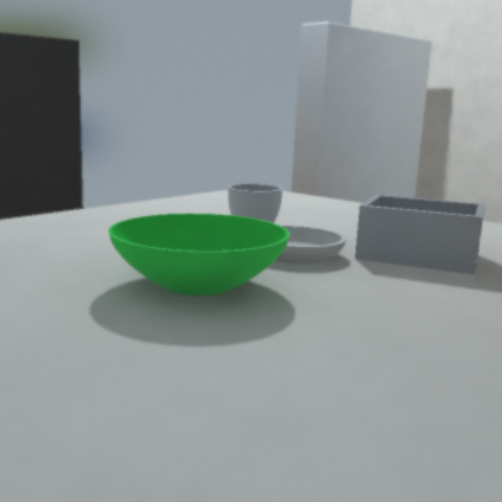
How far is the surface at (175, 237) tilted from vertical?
About 41°
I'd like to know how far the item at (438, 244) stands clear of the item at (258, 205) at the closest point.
About 3.2in
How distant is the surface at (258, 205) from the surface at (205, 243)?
About 4.8in
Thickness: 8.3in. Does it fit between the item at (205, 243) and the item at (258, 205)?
No
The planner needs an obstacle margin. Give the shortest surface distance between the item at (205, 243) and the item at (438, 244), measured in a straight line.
About 3.3in
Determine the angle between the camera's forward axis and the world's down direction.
About 76°
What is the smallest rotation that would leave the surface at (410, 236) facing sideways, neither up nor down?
About 0°
